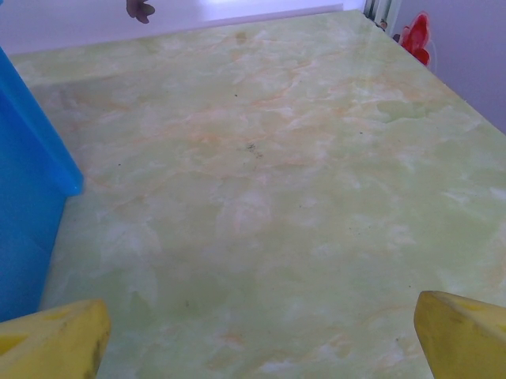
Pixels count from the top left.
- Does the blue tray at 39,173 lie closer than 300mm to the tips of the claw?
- yes
